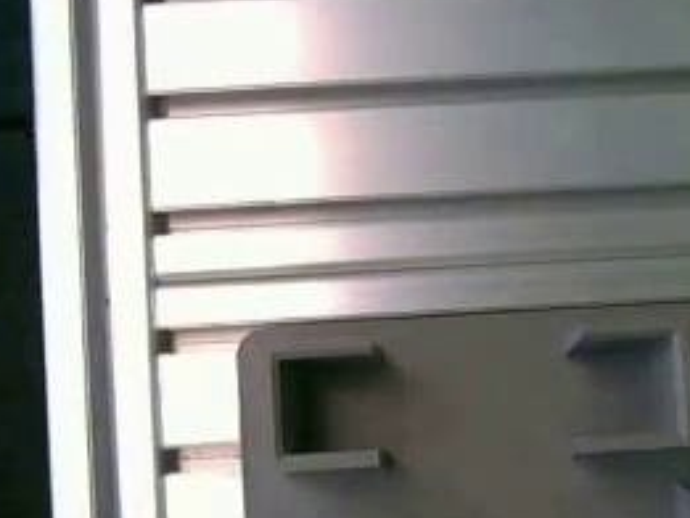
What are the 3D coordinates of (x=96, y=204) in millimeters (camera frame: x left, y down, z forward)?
(83, -17, 373)

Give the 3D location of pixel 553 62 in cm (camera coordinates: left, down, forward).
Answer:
(-7.2, -6.6, 36.5)

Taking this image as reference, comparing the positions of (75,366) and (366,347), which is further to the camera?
(75,366)

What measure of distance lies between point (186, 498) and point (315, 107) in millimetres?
139

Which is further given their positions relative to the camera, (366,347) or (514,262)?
(514,262)

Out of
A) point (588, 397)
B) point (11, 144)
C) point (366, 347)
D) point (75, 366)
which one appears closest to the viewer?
point (366, 347)

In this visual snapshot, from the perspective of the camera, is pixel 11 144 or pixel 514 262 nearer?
pixel 514 262

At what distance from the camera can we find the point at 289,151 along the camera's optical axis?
1.207ft

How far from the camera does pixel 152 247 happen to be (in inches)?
14.49

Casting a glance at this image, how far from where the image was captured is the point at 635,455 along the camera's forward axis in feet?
1.09

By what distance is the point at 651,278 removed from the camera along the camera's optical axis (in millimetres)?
349

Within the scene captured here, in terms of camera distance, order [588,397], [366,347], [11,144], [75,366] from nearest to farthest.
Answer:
[366,347] → [588,397] → [75,366] → [11,144]

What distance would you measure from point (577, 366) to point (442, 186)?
7.6cm

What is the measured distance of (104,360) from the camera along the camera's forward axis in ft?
1.19

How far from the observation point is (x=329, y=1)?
0.38 m

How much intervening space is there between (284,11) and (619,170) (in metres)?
0.13

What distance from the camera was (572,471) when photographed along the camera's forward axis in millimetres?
333

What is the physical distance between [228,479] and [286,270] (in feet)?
0.24

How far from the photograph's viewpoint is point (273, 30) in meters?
0.38

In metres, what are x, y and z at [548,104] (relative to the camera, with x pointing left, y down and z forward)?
(-0.070, -0.052, 0.363)

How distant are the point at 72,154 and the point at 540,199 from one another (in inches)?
6.23

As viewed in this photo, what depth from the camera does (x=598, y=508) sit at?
1.083 ft

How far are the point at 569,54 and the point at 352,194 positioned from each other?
8.8 cm
